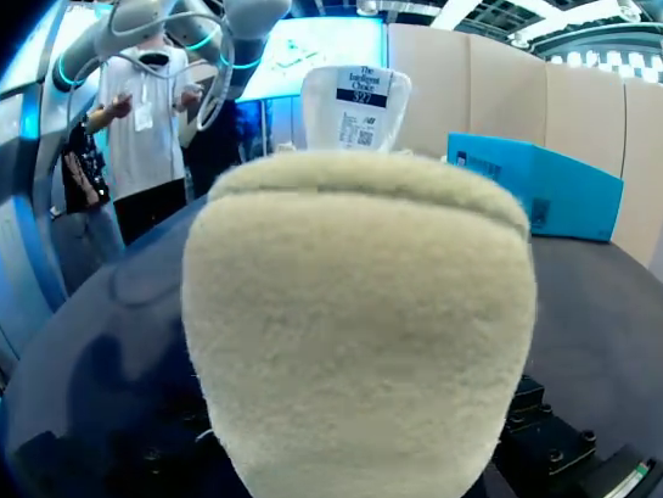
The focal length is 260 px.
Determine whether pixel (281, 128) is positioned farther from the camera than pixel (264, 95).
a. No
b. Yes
b
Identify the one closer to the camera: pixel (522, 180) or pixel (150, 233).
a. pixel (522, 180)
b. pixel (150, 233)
a
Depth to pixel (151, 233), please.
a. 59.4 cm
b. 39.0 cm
b
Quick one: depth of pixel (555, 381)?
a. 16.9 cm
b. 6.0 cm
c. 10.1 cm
c
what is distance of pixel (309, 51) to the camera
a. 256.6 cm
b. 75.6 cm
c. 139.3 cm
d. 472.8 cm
c
